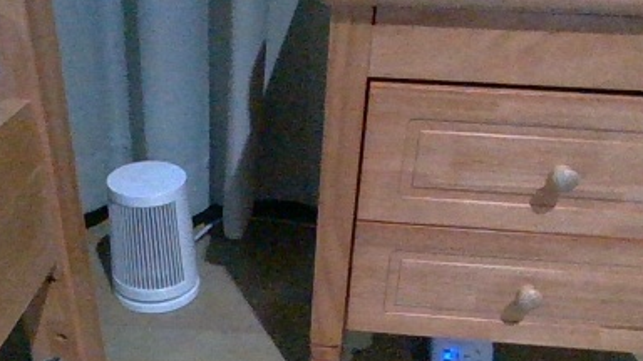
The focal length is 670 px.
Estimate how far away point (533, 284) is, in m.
0.72
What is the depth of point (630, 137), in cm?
61.9
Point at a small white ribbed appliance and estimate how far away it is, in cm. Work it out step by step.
Location: (154, 268)
Endpoints: (149, 161), (157, 311)
Span in pixels = sqrt((157 - 149)^2 + (311 - 161)^2) = 150 px
Actual span ≈ 21.6 cm
Depth = focal length * actual span / span in pixels = 670 * 21.6 / 150 = 96.5 cm
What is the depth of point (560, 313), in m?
0.73
